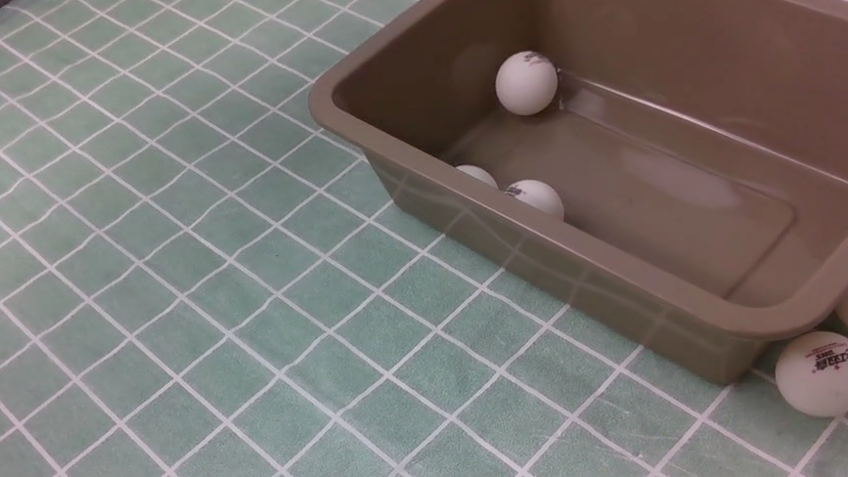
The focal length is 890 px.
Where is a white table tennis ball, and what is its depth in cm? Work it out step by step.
Location: (821, 368)
Edges: (803, 413), (841, 337)
Size in pixels = √((841 − 803)² + (413 − 337)²) = 85 px
Real size ≈ 3.9 cm
Distance = focal length × real size / size in pixels = 890 × 3.9 / 85 = 40.8 cm
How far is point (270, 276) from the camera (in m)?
0.554
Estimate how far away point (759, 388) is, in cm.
44.5
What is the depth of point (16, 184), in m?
0.654
